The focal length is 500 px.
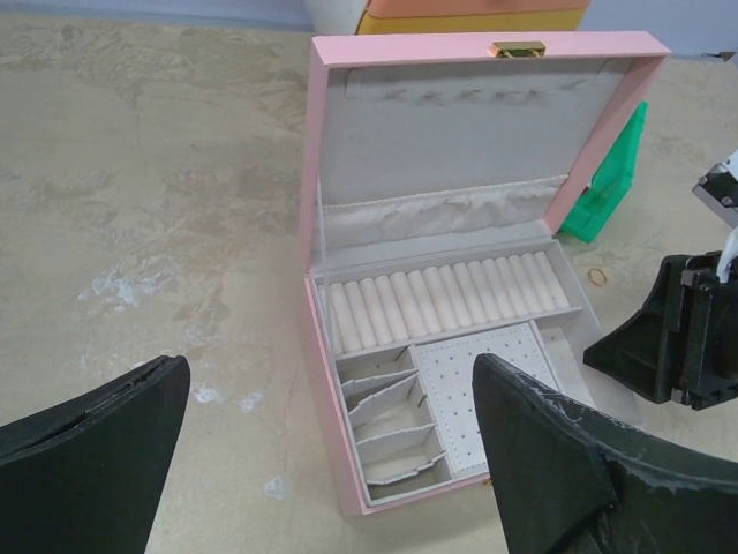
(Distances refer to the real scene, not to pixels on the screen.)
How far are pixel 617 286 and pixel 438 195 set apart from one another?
0.920 ft

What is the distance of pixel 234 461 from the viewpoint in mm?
376

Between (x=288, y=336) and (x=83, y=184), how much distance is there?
0.243 metres

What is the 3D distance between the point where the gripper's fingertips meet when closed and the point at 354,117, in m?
0.179

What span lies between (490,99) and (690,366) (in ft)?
0.695

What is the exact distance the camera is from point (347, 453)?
12.64 inches

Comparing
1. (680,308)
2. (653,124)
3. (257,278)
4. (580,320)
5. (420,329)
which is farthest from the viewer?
(653,124)

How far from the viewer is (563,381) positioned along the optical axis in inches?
16.01

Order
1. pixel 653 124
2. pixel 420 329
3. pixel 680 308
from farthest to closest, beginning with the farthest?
pixel 653 124
pixel 420 329
pixel 680 308

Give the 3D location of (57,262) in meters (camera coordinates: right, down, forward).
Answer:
(-0.269, -0.012, 0.415)

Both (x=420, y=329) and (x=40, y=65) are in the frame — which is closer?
(x=420, y=329)

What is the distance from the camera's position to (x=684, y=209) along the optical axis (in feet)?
2.020

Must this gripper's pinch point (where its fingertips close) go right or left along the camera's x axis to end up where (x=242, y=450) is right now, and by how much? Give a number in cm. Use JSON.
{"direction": "left", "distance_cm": 8.6}

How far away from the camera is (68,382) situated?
0.375m

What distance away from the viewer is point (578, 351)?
1.397ft

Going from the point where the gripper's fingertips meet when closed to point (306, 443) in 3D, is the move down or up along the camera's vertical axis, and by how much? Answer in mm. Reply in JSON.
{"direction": "down", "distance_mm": 107}

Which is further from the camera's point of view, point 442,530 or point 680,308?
point 442,530

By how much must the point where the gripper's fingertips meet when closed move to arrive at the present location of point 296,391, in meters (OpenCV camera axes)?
(-0.048, 0.069, 0.263)

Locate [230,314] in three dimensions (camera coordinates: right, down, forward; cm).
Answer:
(-12.1, 3.3, 42.9)

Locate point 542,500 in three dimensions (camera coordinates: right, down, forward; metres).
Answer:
(0.033, 0.043, 0.096)

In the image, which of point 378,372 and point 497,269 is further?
point 497,269

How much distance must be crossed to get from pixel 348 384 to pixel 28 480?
277 mm

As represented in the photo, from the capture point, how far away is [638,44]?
1.022 feet

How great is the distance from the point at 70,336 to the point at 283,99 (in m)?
0.331

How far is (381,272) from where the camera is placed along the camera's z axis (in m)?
0.398

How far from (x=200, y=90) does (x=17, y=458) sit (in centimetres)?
53.8

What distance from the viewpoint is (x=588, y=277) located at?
0.534 m
